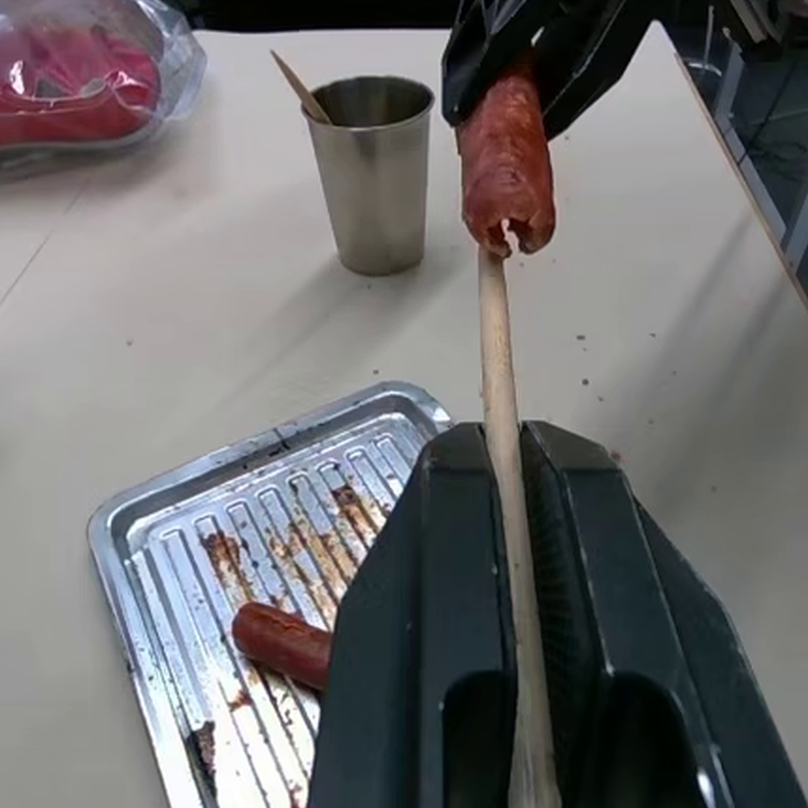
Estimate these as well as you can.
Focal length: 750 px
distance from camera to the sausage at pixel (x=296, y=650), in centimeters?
22.0 cm
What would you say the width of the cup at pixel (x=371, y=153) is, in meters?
0.052 m
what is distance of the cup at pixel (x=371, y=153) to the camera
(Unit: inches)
13.6 in
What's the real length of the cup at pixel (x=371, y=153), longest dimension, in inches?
3.8 in
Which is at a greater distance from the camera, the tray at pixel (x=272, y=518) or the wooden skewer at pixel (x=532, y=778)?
the tray
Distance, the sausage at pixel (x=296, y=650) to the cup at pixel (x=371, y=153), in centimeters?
22.6 cm
